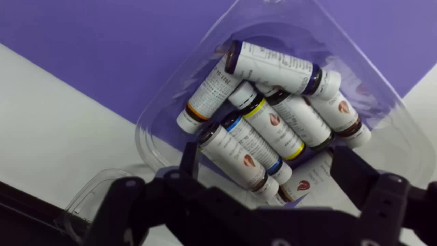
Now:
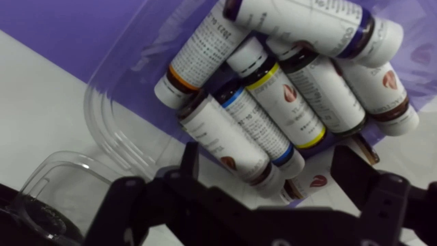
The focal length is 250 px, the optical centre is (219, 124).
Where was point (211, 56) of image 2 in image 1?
[217, 95]
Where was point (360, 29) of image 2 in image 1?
[312, 77]
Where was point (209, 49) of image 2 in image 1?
[216, 91]
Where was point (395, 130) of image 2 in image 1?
[354, 143]
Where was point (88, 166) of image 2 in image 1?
hidden
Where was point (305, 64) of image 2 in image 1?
[283, 98]
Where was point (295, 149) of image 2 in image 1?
[283, 161]
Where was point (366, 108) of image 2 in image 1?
[331, 127]
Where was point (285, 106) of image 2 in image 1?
[272, 129]
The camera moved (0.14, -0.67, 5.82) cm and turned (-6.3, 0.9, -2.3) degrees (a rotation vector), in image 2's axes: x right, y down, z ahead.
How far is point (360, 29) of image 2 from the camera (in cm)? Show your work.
In image 1: (312, 77)
Lens distortion: small
Corrected for the turn = (312, 77) rotated by (6.3, -0.9, 2.3) degrees = (312, 52)
Parallax in x = 312 - 360 = -48 px
Pixels from centre = 312 - 219 = 93 px
Depth = (focal length · move right - pixels from centre · move ahead) / parallax = (250 · 0.14 - 93 · 5.82) / (-48) = (35 - 541.26) / (-48) = -506.26 / (-48) = 10.5 cm
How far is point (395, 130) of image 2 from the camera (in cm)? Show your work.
In image 1: (354, 143)
Lens distortion: small
Corrected for the turn = (354, 143) rotated by (6.3, -0.9, 2.3) degrees = (348, 121)
Parallax in x = 348 - 395 = -47 px
Pixels from centre = 348 - 219 = 129 px
Depth = (focal length · move right - pixels from centre · move ahead) / parallax = (250 · 0.14 - 129 · 5.82) / (-47) = (35 - 750.78) / (-47) = -715.78 / (-47) = 15.2 cm
